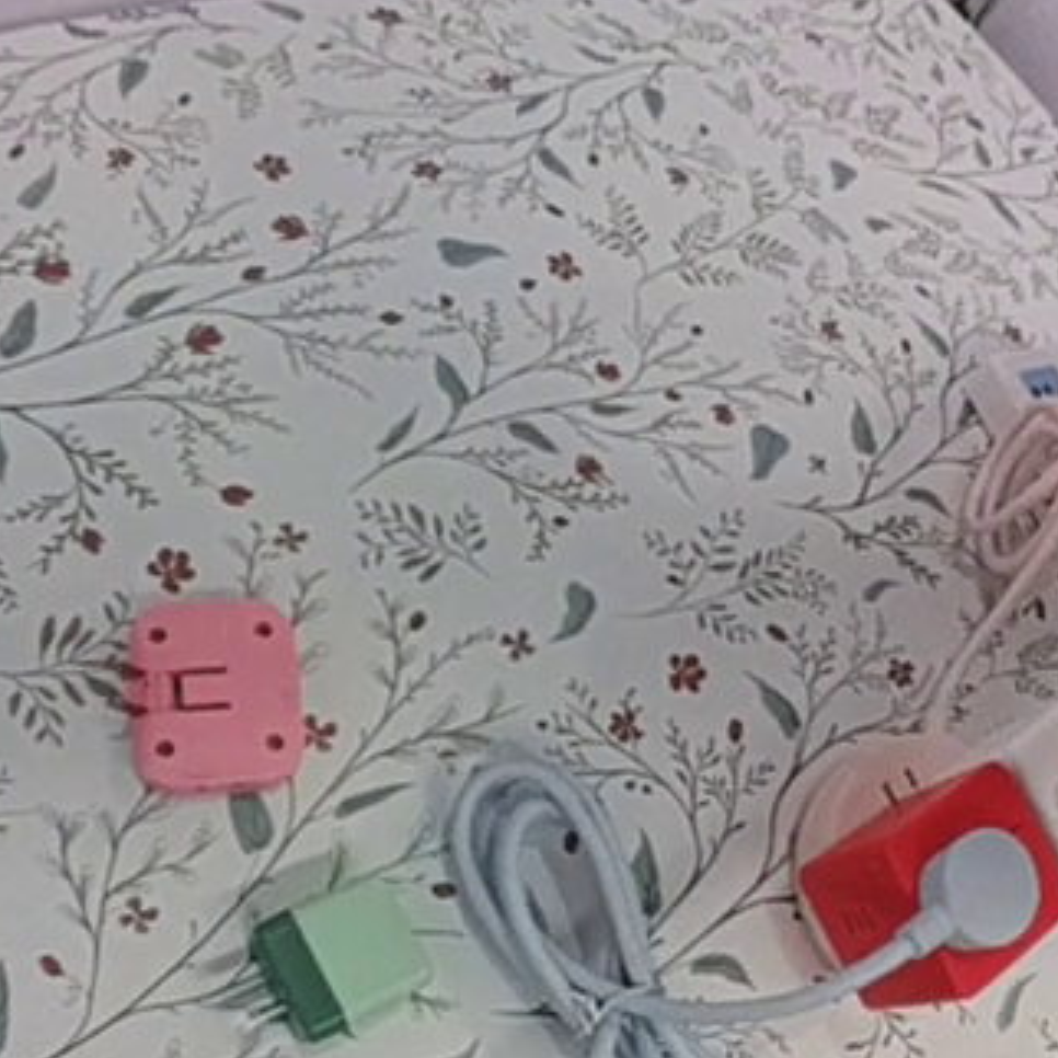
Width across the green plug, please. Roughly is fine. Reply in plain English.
Just about 47 mm.
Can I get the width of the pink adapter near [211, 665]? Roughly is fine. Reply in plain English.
Somewhere near 57 mm.
